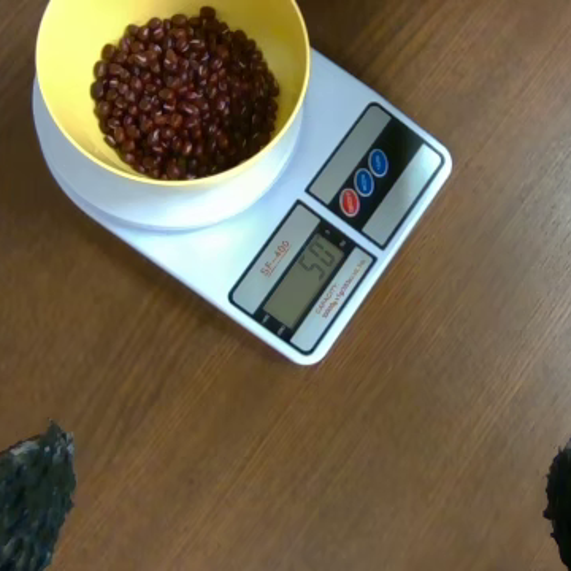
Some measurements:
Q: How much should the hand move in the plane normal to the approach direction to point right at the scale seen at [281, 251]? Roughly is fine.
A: left 2 centimeters, down 4 centimeters
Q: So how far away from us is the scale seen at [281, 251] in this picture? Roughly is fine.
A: 28 centimeters
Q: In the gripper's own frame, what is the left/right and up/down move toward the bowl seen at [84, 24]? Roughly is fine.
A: left 11 centimeters, up 8 centimeters
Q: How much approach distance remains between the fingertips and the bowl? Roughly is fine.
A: 20 centimeters
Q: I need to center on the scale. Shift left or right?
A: left
